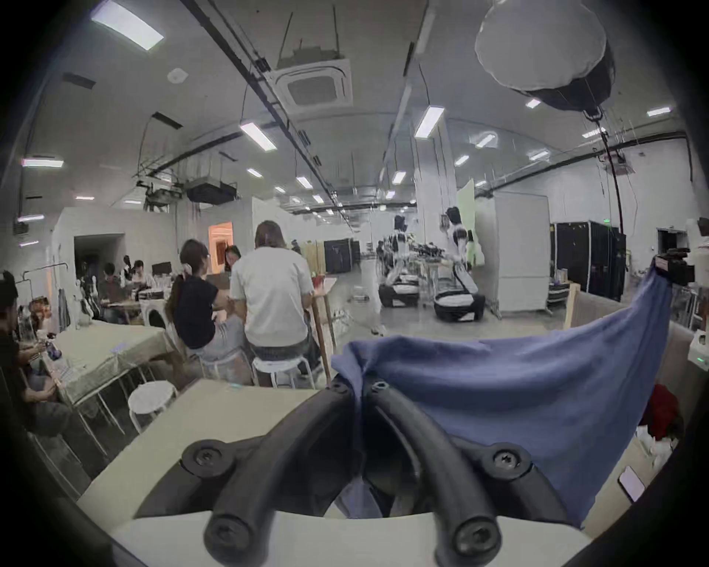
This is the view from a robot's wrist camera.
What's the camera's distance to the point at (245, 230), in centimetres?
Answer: 582.3 centimetres
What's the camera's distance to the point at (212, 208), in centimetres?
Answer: 569.5 centimetres
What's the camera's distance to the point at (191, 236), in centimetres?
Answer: 544.0 centimetres
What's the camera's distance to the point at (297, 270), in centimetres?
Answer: 113.5 centimetres
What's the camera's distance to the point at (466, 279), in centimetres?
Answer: 260.1 centimetres
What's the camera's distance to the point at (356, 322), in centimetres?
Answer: 293.0 centimetres
